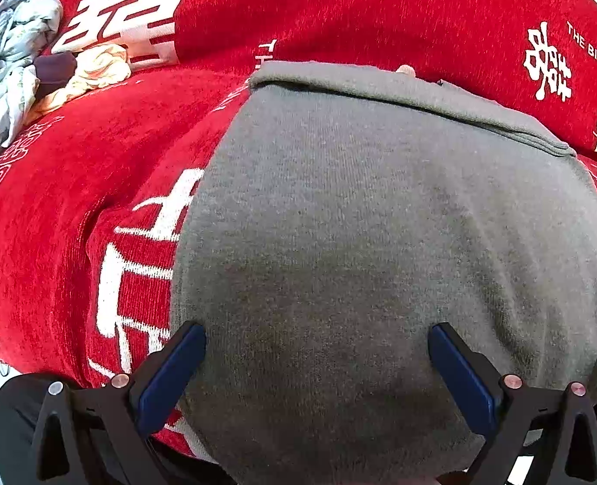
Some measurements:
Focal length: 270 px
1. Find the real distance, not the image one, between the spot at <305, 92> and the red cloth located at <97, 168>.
7.7 inches
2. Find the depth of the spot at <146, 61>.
Roughly 15.2 inches.
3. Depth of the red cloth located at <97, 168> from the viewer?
The camera is 6.7 inches from the red cloth located at <97, 168>.
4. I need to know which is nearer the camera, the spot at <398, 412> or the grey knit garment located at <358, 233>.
That's the spot at <398, 412>.
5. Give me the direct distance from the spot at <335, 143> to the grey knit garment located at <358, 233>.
approx 2.9 inches
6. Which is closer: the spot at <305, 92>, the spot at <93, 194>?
The spot at <93, 194> is in front.
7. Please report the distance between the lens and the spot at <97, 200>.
Roughly 5.8 inches.
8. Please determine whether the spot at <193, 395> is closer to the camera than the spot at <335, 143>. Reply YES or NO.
YES
